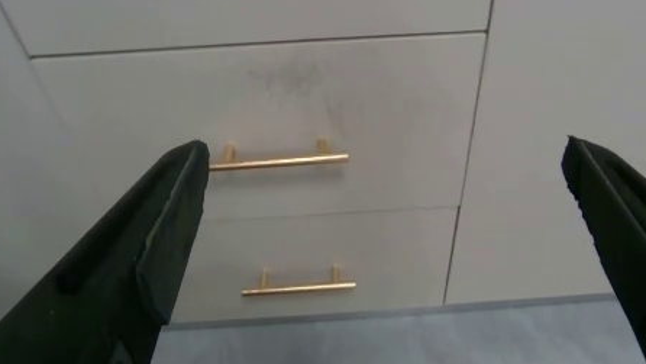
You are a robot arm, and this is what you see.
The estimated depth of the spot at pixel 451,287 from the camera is 79.0cm.
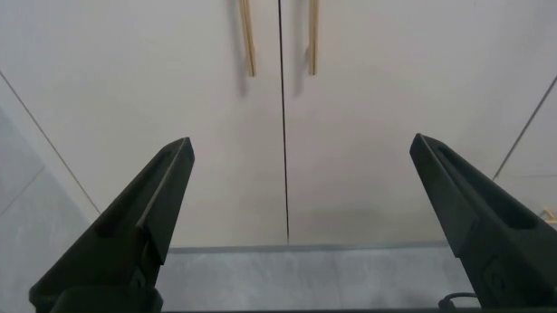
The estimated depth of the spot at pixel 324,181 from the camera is 58.6cm.
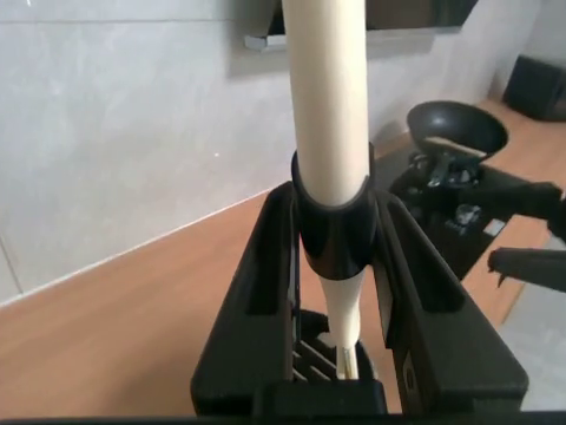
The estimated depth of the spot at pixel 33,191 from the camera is 60.6cm.
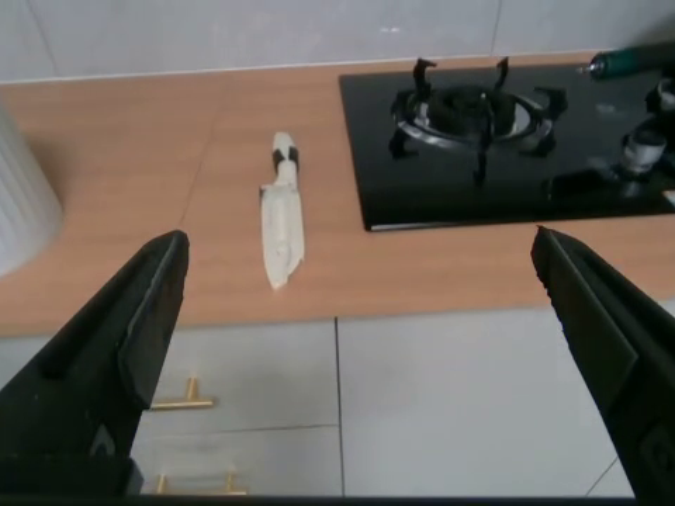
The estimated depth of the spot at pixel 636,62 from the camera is 51.2cm.
